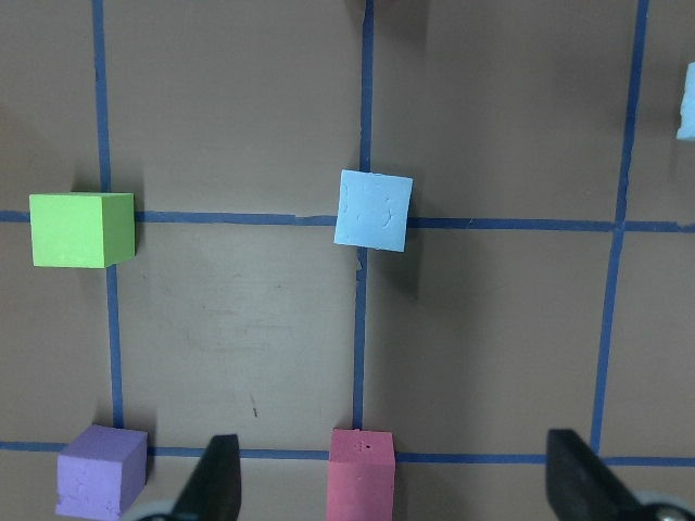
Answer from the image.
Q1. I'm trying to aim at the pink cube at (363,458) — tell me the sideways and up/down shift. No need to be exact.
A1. Left 0 cm, down 15 cm.

